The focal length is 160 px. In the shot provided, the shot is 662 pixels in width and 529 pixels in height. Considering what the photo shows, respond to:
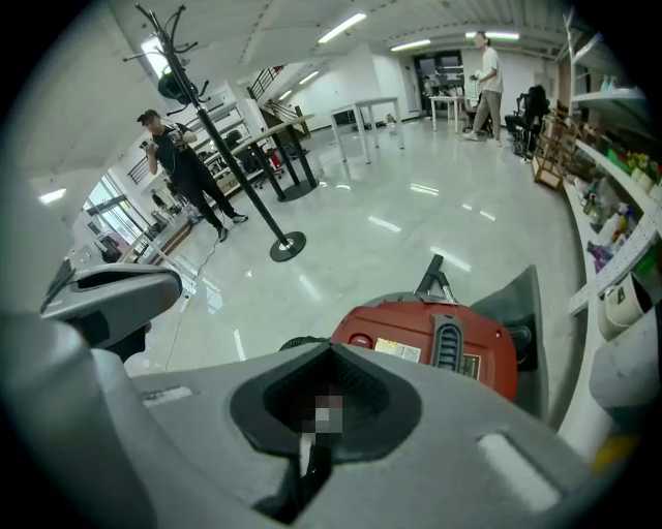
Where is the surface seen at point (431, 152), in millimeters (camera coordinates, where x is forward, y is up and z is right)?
(1573, 1501, 1304)

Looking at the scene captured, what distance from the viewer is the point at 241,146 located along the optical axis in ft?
3.440

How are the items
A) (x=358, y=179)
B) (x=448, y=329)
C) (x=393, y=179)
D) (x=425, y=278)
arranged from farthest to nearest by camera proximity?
(x=358, y=179), (x=393, y=179), (x=425, y=278), (x=448, y=329)

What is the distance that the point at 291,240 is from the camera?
1116 mm

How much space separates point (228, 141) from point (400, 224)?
130.41 inches

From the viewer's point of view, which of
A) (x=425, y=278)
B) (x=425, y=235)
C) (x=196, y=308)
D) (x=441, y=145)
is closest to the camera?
(x=425, y=278)

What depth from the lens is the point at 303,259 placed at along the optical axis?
975 millimetres

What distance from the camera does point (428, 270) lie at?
641mm

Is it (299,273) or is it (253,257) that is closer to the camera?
(299,273)

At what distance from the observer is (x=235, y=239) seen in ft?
4.987

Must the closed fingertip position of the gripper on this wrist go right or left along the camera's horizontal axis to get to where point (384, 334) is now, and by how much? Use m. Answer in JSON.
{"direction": "right", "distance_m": 0.077}

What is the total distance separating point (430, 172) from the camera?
1241 mm

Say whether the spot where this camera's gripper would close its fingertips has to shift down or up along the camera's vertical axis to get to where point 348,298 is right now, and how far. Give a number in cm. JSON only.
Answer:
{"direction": "down", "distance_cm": 9.4}

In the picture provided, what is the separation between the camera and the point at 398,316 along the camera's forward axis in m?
0.206

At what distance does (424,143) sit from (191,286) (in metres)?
3.661

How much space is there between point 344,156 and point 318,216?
1.465 metres

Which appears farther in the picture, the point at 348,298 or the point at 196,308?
the point at 196,308

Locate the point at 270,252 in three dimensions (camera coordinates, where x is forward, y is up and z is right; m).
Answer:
(1.111, 0.104, -0.457)

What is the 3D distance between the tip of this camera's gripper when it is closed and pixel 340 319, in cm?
58.9

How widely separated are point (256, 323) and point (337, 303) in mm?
475

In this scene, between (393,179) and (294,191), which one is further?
(294,191)

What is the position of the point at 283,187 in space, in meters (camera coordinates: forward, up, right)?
(2.084, 1.156, -0.703)

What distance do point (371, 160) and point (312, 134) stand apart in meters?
5.144

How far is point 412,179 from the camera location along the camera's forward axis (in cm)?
122.4

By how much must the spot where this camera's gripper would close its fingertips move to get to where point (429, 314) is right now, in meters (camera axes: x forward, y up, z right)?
(0.084, -0.013, 0.141)

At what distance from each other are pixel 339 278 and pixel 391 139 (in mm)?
3045

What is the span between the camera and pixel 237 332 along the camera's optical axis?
79.0 cm
